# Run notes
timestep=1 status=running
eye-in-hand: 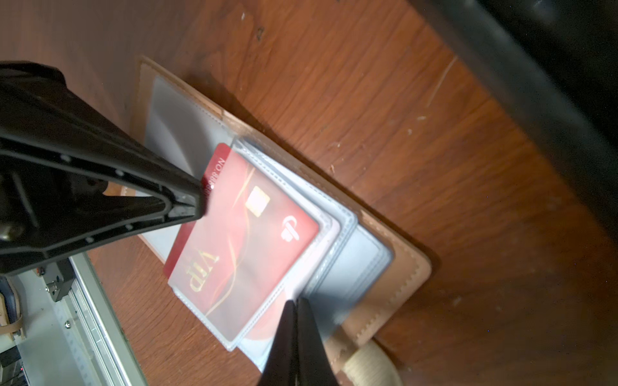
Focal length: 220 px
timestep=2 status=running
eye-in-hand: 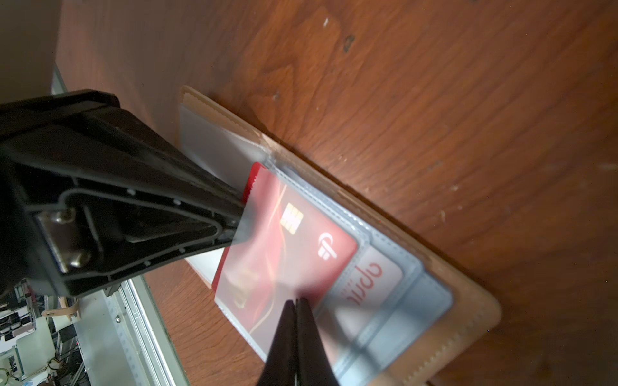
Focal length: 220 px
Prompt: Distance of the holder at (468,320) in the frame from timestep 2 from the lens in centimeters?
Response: Approximately 6.8 cm.

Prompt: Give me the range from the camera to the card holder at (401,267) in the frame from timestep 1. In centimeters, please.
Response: Approximately 7.7 cm.

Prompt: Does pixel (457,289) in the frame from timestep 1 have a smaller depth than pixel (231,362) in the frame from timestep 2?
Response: Yes.

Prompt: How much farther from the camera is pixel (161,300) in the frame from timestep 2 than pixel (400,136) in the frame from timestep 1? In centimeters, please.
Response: 13.9 cm.

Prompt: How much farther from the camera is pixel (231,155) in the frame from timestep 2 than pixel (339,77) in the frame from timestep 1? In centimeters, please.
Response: 3.2 cm.

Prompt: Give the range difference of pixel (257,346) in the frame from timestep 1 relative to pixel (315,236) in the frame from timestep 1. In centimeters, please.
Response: Approximately 2.3 cm.

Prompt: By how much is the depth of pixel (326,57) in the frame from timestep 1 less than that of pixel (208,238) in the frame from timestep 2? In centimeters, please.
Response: 2.3 cm.

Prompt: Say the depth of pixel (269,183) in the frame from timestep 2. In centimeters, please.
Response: Approximately 9.3 cm.

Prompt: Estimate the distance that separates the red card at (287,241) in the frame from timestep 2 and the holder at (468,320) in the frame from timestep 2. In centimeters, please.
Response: Approximately 6.5 cm.

